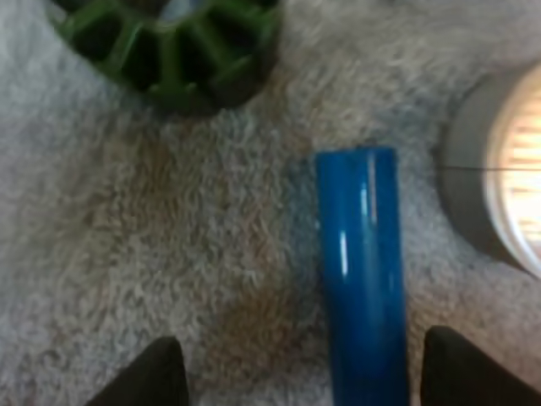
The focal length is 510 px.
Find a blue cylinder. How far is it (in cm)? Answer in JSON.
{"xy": [357, 185], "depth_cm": 10.4}
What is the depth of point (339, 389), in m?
0.11
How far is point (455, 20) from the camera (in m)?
0.12
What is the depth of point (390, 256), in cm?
10.7
